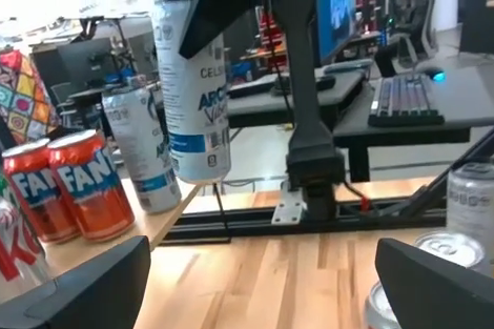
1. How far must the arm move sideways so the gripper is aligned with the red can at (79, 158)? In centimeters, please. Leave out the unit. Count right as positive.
-17.5
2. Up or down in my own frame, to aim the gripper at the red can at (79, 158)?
down
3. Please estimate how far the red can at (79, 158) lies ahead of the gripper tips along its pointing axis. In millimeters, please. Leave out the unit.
254
